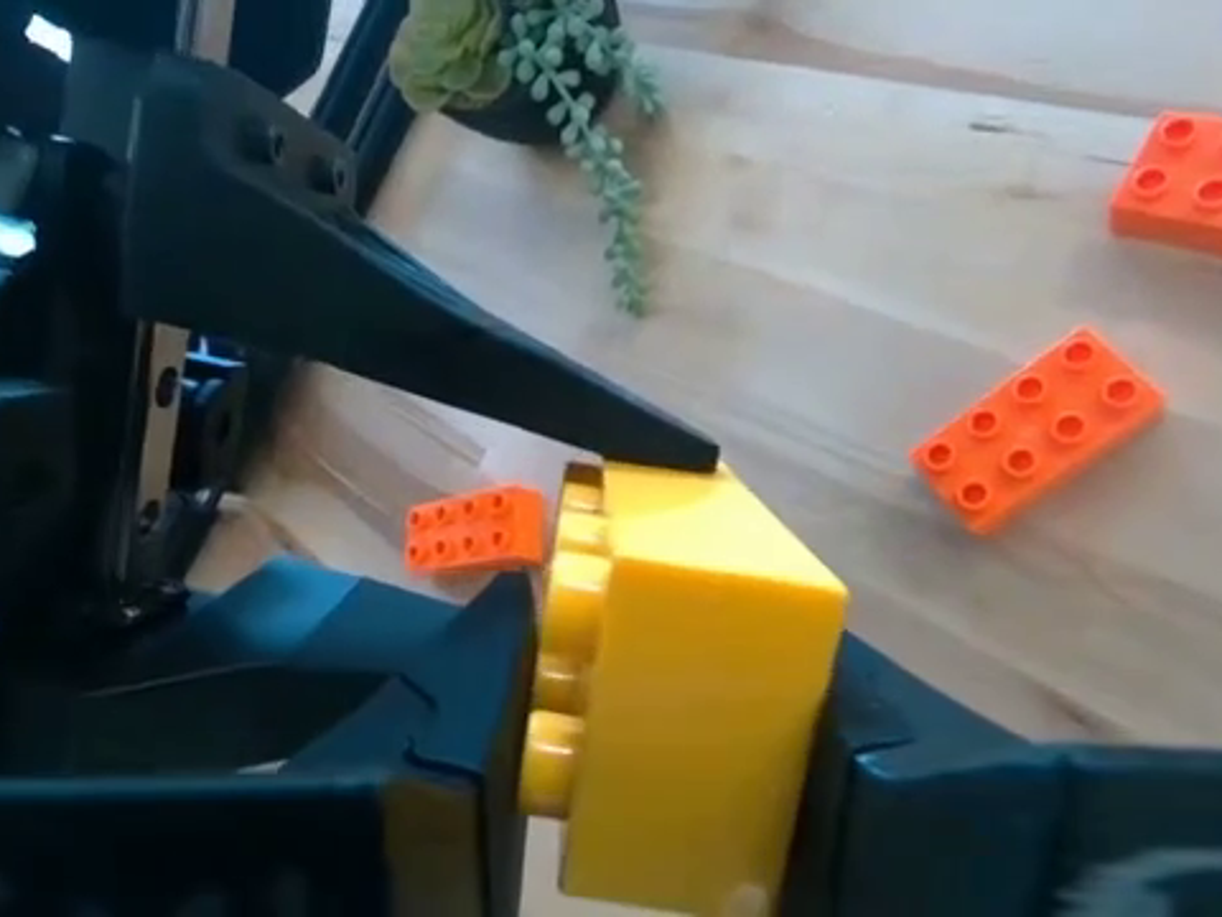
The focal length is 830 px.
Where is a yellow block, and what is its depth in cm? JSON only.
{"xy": [693, 602], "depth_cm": 7.3}
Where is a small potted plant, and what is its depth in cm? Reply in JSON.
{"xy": [518, 64], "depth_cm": 35.1}
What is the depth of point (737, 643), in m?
0.073
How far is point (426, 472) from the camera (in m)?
0.410
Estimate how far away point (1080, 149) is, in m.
0.277
